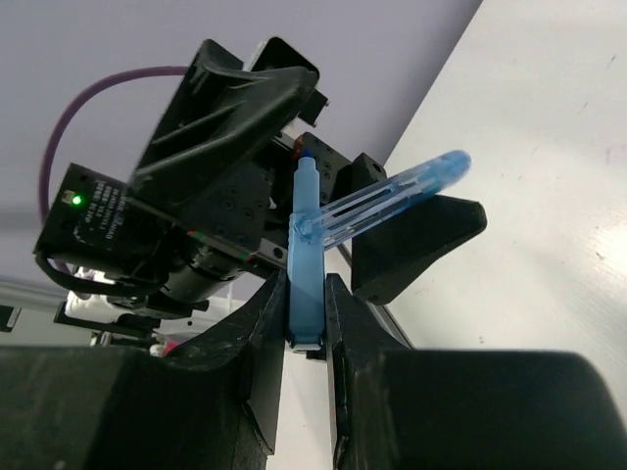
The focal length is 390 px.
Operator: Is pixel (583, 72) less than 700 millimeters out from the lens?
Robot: yes
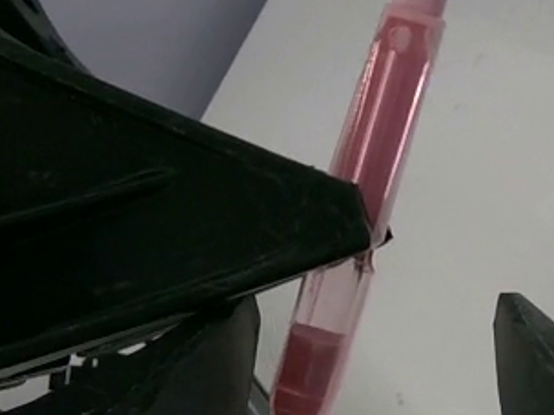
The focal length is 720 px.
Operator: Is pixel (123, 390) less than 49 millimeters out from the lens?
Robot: no
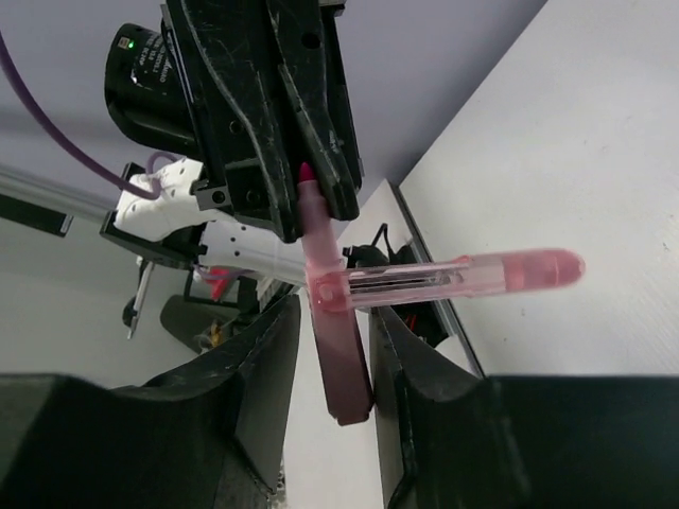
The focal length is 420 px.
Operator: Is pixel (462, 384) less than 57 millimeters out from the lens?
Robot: no
